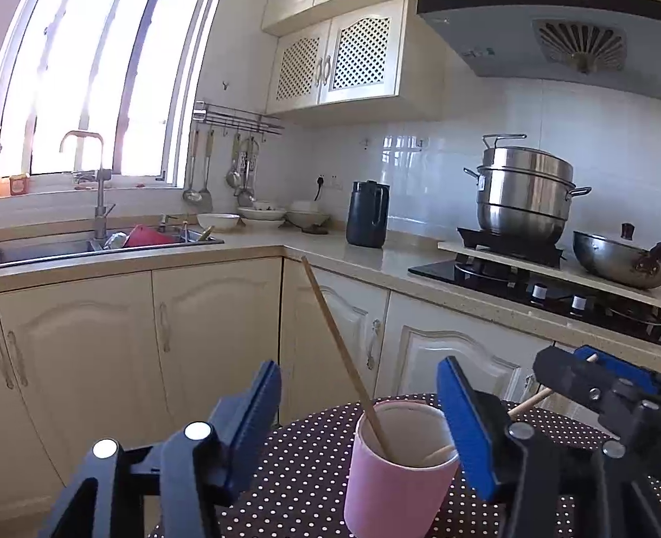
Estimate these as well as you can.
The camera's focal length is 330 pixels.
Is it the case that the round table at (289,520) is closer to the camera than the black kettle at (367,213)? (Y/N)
Y.

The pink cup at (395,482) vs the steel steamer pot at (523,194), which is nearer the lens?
The pink cup.

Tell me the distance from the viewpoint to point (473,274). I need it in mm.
857 mm.

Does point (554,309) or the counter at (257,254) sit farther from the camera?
The counter at (257,254).

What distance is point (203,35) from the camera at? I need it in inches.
45.8 in.

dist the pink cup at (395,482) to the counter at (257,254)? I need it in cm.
86.3 cm.

